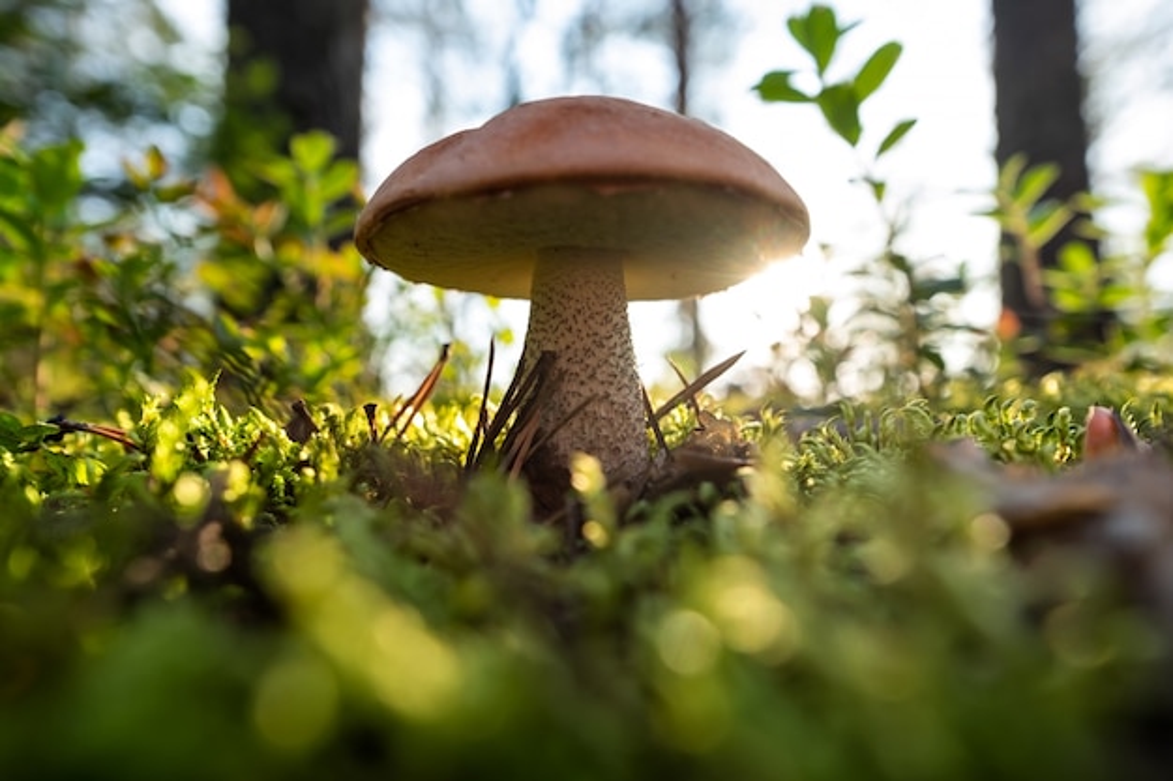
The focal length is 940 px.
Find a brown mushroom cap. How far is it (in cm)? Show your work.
Location: (583, 203)
Edges: (366, 206), (797, 199)
Apparent size = √((797 - 366)² + (206 - 199)²) = 431 px
Physical size ≈ 8.8 cm
Distance from the camera = focal length × physical size / apparent size = 940 × 8.8 / 431 = 19.2 cm
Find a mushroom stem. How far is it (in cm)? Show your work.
Location: (585, 366)
Edges: (572, 248), (611, 484)
Apparent size = √((611 - 572)² + (484 - 248)²) = 239 px
Physical size ≈ 5.9 cm
Distance from the camera = focal length × physical size / apparent size = 940 × 5.9 / 239 = 23.2 cm
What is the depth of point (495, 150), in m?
0.18
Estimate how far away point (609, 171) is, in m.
0.17
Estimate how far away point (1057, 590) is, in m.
0.11
